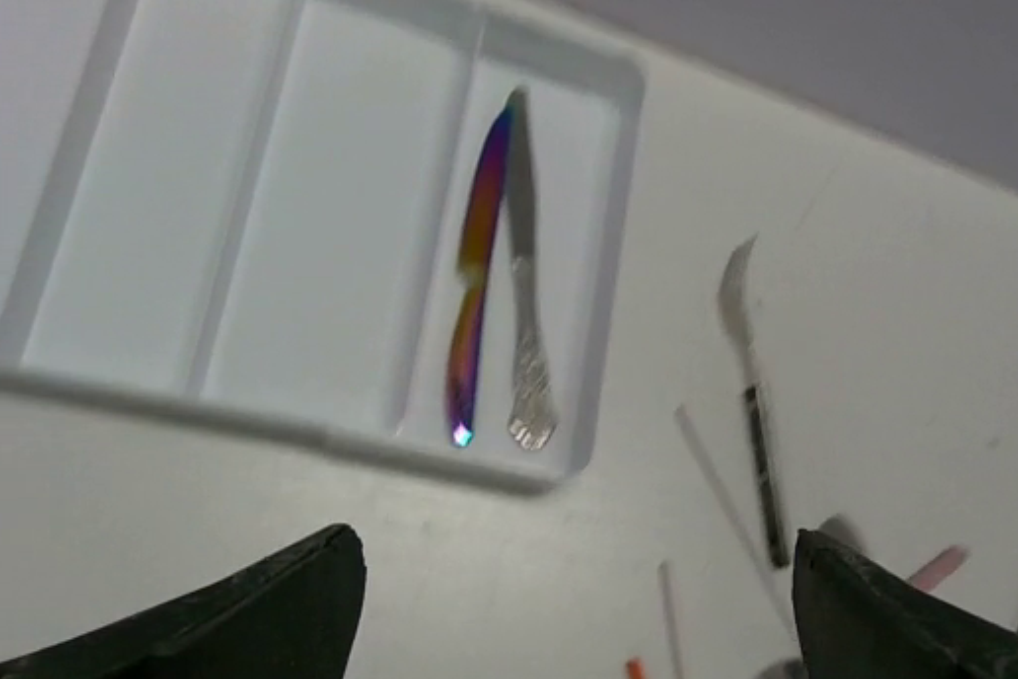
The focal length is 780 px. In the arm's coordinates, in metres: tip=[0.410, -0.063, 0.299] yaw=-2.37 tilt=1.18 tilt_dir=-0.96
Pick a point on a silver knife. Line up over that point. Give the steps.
Silver knife: at (531, 421)
Where the gripper would land: (396, 618)
Error right in the image ≈ 0.066 m
Error up in the image ≈ 0.112 m
Image right, in the arm's axes = (cos(yaw), sin(yaw)) = (cos(-2.37), sin(-2.37)) = (-0.717, -0.697)
Image up, in the arm's axes = (-sin(yaw), cos(yaw)) = (0.697, -0.717)
Move = error right * image right + error up * image up = 0.066 * (-0.717, -0.697) + 0.112 * (0.697, -0.717) = (0.031, -0.126) m
Goal = tip + move = (0.410, -0.063) + (0.031, -0.126) = (0.441, -0.189) m
Distance to move = sqrt(0.031^2 + (-0.126)^2) = 0.130 m
Lined up before the move (within 0.02 m)? 0.130 >= 0.02, so no
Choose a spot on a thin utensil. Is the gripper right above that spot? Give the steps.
Thin utensil: at (732, 310)
Where the gripper would land: (396, 618)
Error right in the image ≈ 0.197 m
Error up in the image ≈ 0.201 m
Image right, in the arm's axes = (cos(yaw), sin(yaw)) = (cos(-2.37), sin(-2.37)) = (-0.717, -0.697)
Image up, in the arm's axes = (-sin(yaw), cos(yaw)) = (0.697, -0.717)
Move = error right * image right + error up * image up = 0.197 * (-0.717, -0.697) + 0.201 * (0.697, -0.717) = (-0.001, -0.281) m
Goal = tip + move = (0.410, -0.063) + (-0.001, -0.281) = (0.409, -0.344) m
Distance to move = sqrt((-0.001)^2 + (-0.281)^2) = 0.281 m
Lined up (within 0.02 m)? 0.281 >= 0.02, so no
